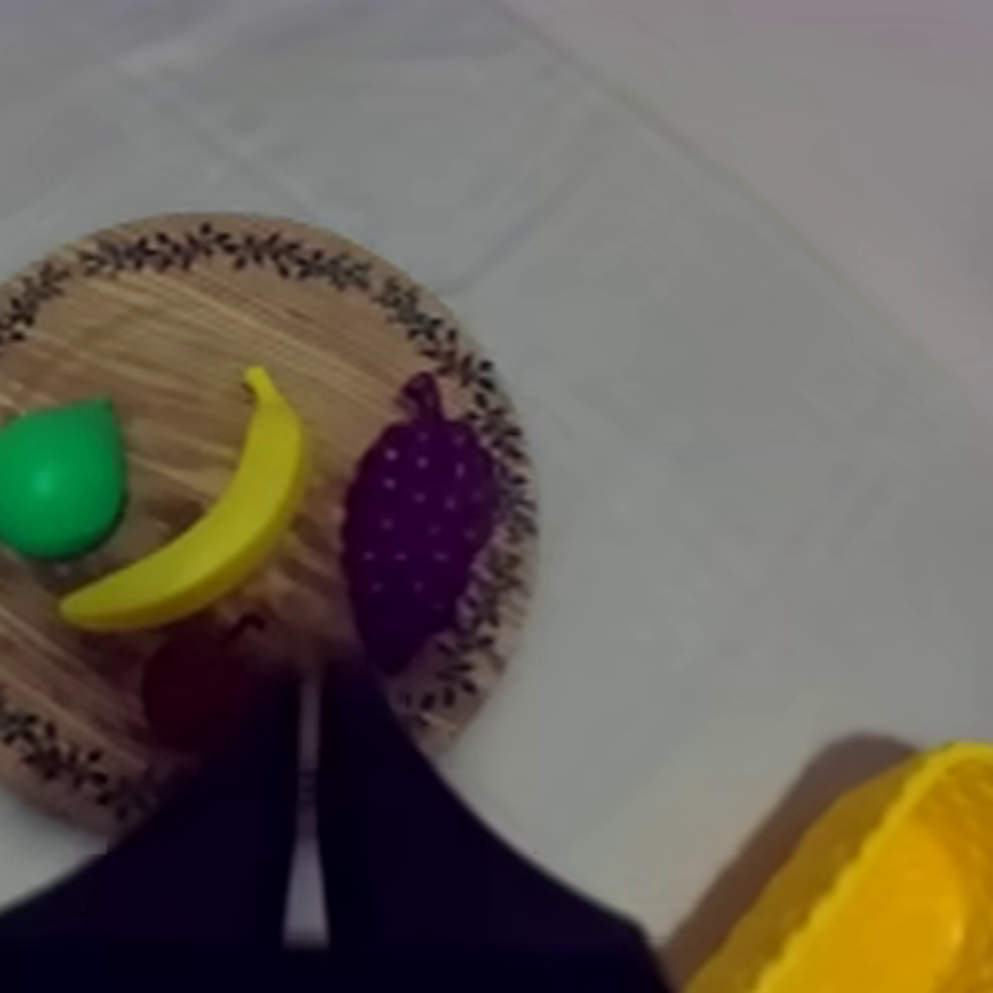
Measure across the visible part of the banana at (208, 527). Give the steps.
Real size: about 12.1 cm
Opposite edges: (127, 629), (297, 416)
Size in pixels = sqrt((297 - 127)^2 + (629 - 416)^2) = 273 px
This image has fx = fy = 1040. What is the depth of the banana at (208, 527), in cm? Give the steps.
Depth = focal length * real size / size in pixels = 1040 * 12.1 / 273 = 46.1 cm
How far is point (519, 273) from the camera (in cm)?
53.1
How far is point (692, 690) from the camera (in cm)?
47.6
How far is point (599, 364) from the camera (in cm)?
52.1
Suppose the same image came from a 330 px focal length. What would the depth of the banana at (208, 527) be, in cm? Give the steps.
Depth = focal length * real size / size in pixels = 330 * 12.1 / 273 = 14.6 cm
